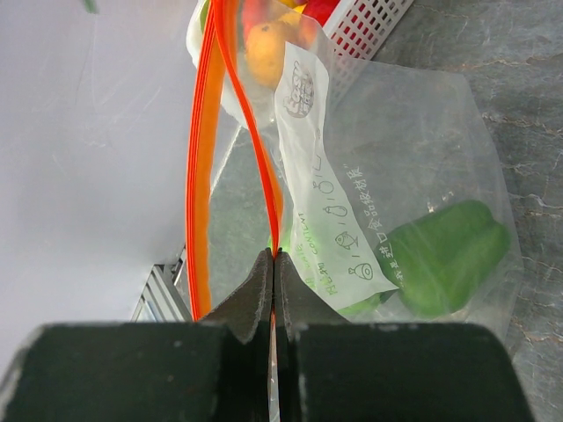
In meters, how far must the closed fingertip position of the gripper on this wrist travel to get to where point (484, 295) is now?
0.204

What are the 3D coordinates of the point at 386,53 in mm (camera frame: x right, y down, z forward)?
(113, -169, 363)

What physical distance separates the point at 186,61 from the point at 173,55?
2.1 cm

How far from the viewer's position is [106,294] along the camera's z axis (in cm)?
64.1

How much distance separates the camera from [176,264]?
655 mm

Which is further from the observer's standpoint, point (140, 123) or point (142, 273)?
point (142, 273)

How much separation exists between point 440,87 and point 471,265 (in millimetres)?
168

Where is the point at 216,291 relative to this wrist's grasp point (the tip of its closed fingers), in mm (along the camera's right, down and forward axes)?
(-92, 98, 364)

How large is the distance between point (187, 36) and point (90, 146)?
0.208 metres

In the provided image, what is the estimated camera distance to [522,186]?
0.261 metres

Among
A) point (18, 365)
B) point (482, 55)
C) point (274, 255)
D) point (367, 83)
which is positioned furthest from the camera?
point (367, 83)

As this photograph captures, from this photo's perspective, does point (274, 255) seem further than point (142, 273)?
No

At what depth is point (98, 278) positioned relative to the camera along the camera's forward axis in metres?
0.612

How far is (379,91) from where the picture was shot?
1.158 feet

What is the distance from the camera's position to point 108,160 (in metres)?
0.516

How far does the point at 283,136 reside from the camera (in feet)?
0.559

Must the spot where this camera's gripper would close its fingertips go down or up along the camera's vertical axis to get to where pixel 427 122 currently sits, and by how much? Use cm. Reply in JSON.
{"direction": "up", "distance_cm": 10.4}

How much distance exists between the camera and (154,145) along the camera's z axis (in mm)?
543

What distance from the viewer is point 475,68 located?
0.297 metres

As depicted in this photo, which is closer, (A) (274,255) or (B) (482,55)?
(A) (274,255)

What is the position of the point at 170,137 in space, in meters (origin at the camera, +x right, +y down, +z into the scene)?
(-0.176, -0.119, 0.552)

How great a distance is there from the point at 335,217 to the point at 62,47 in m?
0.426

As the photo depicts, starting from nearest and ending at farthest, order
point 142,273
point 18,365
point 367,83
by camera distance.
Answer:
1. point 18,365
2. point 367,83
3. point 142,273

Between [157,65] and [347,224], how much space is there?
42.1 centimetres

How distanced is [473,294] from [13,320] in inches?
26.32

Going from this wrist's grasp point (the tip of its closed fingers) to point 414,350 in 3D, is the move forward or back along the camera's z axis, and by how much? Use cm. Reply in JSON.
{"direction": "back", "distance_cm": 11.7}

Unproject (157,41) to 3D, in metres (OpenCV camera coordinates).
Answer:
(-0.168, -0.234, 0.468)
